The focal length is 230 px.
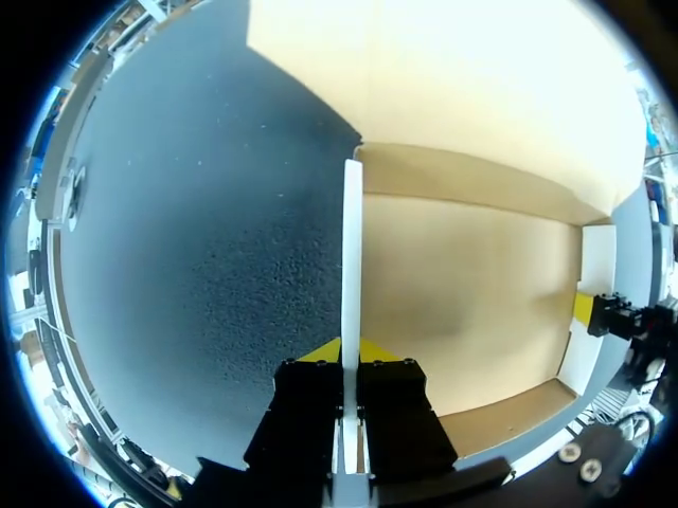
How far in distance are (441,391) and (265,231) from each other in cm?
14.0

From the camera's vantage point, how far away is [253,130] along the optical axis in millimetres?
106

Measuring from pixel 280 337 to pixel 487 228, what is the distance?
13.1 centimetres

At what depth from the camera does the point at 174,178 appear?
0.107 metres

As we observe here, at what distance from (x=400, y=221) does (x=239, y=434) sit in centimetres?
19.1

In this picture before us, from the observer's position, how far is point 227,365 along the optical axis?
0.375ft

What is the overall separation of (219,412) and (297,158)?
7.14 inches

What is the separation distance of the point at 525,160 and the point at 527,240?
0.059 meters

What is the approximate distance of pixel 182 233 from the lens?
0.358ft

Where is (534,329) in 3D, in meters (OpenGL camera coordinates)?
(0.132, -0.049, -0.112)

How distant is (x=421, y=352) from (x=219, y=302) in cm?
11.8

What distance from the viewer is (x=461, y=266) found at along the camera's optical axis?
0.110 meters

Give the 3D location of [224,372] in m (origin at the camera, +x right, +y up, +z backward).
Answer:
(-0.080, -0.071, -0.115)

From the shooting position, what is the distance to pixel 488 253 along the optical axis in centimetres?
11.0

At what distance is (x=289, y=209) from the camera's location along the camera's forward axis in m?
0.109

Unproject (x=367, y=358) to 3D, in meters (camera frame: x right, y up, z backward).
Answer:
(0.007, -0.037, -0.080)

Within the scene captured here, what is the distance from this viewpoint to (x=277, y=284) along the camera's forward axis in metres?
0.111

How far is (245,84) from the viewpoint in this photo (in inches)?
4.08
